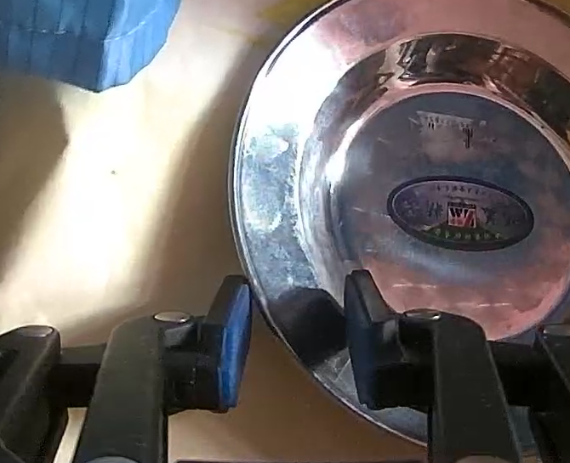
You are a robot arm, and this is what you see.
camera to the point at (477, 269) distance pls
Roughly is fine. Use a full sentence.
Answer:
The photo places the point at (477, 269) at a depth of 19 cm.
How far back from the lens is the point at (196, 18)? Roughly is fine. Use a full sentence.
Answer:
The point at (196, 18) appears at a camera distance of 19 cm.
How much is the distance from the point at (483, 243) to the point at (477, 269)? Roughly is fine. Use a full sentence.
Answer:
The straight-line distance between the point at (483, 243) and the point at (477, 269) is 1 cm.
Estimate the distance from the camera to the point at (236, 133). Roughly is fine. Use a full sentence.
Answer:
The point at (236, 133) is at a depth of 18 cm.
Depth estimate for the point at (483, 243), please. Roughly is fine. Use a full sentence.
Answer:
Along the camera's viewing axis, the point at (483, 243) is 19 cm out.
